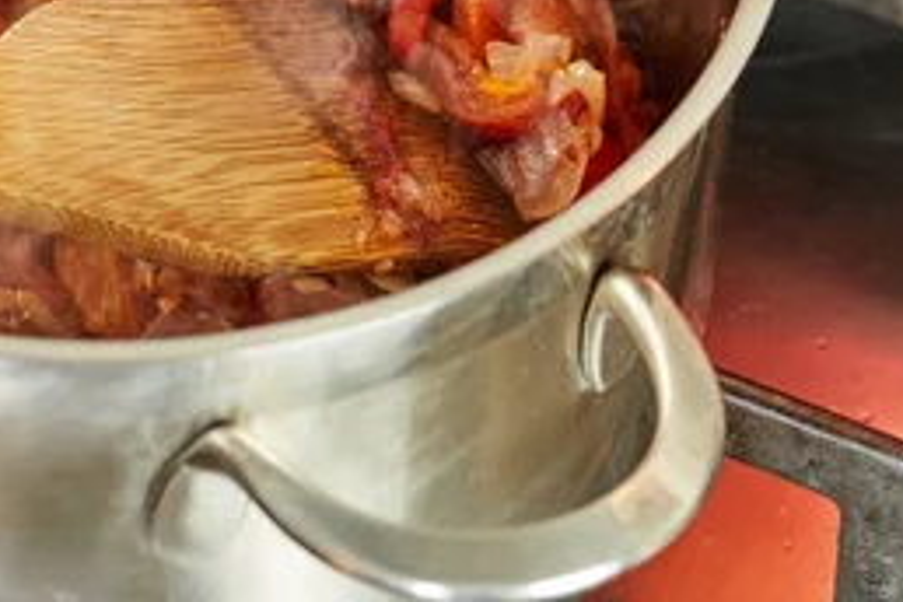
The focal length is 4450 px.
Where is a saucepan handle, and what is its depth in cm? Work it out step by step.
Pixel: (540, 544)
Endpoints: (155, 509), (715, 425)
Size in pixels = √((715 − 155)² + (509 − 425)²) = 566 px
Physical size ≈ 7.9 cm
Depth = focal length × physical size ÷ size in pixels = 4450 × 7.9 ÷ 566 = 62.1 cm
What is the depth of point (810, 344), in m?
0.79
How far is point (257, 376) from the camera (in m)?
0.62
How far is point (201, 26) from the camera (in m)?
0.72
